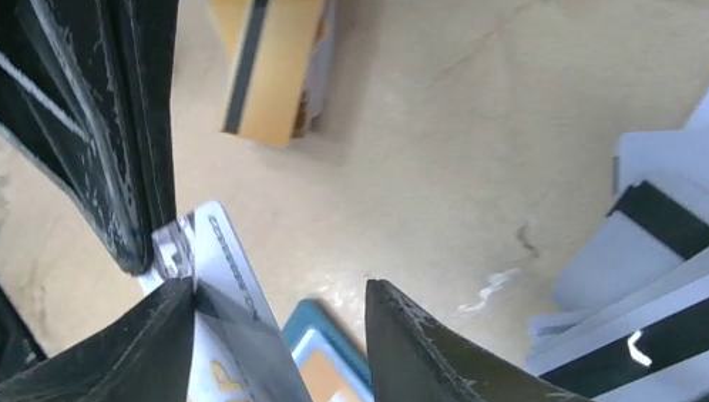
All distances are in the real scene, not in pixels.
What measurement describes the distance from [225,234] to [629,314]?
0.133 meters

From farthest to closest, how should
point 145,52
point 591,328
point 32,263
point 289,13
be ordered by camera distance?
point 32,263 → point 289,13 → point 591,328 → point 145,52

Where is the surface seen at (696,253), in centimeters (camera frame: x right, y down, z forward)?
(10.0, 1.5, 19.3)

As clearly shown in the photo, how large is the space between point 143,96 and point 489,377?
105 millimetres

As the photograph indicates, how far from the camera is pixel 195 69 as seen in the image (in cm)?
38.4

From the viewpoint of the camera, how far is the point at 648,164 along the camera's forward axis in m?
0.207

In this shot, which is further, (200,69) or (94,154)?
(200,69)

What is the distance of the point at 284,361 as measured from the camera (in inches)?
5.44

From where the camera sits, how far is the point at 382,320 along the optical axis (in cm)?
12.2

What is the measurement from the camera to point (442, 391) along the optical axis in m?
0.080

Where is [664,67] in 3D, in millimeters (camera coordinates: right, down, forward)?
(109, -47, 230)

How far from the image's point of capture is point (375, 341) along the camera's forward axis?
5.14 inches

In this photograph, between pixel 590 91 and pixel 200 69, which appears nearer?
pixel 590 91

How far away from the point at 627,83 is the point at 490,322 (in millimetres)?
105

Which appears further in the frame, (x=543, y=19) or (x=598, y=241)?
(x=543, y=19)

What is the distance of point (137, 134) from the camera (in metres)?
0.150

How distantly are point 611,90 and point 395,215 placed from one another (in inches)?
4.07

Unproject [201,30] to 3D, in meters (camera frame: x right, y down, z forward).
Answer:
(-0.098, -0.109, 0.384)

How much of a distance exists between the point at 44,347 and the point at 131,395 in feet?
1.472

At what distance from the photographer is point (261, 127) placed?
30.6 cm

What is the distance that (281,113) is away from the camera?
0.299 metres

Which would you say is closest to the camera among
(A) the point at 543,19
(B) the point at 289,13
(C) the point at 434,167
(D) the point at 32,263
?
(A) the point at 543,19

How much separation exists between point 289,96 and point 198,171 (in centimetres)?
10.5
